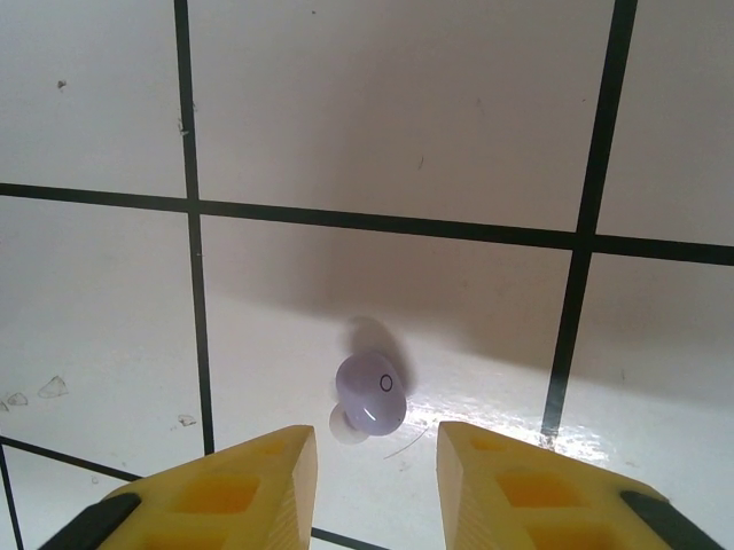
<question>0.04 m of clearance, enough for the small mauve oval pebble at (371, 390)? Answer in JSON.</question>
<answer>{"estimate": true}</answer>
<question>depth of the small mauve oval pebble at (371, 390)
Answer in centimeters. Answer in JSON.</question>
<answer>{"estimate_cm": 11.1}</answer>
